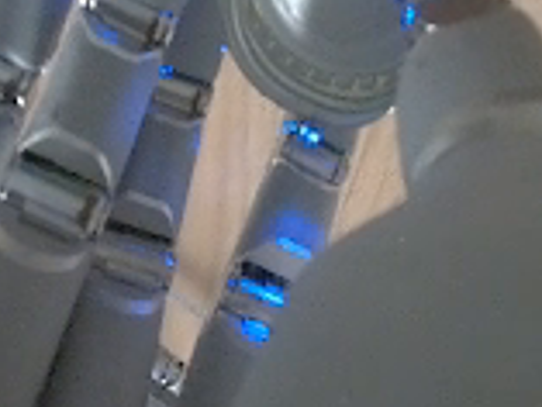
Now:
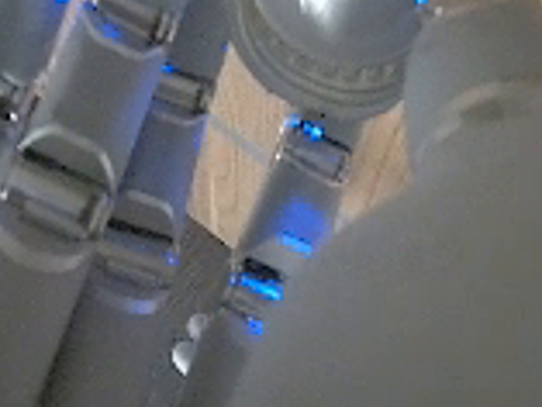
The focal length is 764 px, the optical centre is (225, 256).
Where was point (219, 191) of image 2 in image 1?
hidden
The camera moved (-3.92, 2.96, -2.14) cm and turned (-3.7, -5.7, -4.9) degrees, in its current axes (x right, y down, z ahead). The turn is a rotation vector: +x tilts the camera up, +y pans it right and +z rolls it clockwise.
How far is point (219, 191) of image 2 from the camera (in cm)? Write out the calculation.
In image 1: hidden, so can't triangulate
Estimated depth ≈ 61.3 cm
